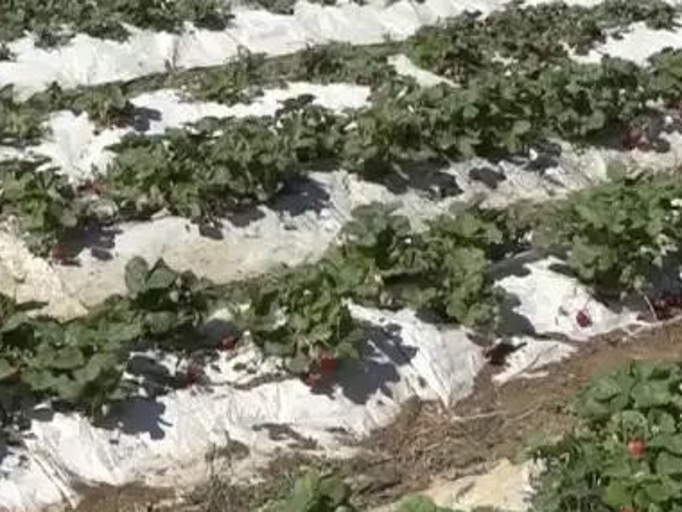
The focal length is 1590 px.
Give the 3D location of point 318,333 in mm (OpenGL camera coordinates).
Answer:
(-70, -230, -4768)

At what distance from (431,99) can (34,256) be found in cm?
184

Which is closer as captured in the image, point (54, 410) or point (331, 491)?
point (331, 491)

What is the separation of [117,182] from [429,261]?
1.36m

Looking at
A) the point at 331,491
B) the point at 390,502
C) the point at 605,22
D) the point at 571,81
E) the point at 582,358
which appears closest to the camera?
the point at 331,491

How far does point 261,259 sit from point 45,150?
1.29 metres

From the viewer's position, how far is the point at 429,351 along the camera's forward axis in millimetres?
5074

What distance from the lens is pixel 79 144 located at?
6.73 m

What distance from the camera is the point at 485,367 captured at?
5154mm

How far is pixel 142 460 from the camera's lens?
4.52 metres

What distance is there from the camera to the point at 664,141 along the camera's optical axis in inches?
281

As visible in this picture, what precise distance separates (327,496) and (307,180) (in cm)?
275

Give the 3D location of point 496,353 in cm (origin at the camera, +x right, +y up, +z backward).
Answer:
(50, -31, -520)

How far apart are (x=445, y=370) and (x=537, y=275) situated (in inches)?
25.3

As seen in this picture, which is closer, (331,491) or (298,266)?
(331,491)

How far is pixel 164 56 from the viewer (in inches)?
325

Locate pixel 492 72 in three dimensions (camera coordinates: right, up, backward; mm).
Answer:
(722, 878, -7610)

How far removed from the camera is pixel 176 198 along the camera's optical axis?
5862mm

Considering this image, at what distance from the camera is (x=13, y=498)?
4.28 metres

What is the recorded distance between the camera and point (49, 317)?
16.4 feet

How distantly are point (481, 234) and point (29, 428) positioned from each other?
1.74 metres

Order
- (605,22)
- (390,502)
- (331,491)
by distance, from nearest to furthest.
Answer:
(331,491) → (390,502) → (605,22)

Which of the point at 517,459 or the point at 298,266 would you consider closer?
the point at 517,459
